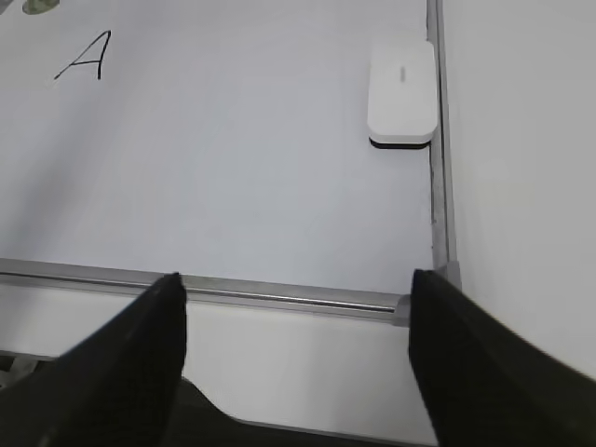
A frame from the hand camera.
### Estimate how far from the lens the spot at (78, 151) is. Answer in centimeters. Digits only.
46.2

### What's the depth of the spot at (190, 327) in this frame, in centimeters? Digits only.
35.0

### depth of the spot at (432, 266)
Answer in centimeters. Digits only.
35.4

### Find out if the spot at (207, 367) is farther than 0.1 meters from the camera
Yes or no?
Yes.

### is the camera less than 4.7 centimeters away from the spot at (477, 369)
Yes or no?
No.

